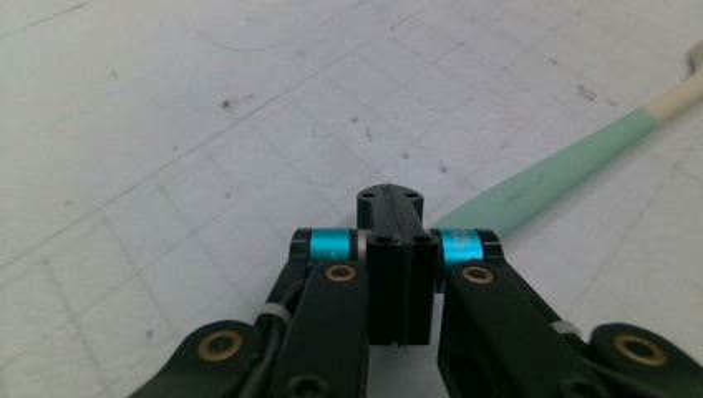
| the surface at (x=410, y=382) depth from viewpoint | 9cm |
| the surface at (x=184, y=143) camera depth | 14cm |
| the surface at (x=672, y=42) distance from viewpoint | 16cm |
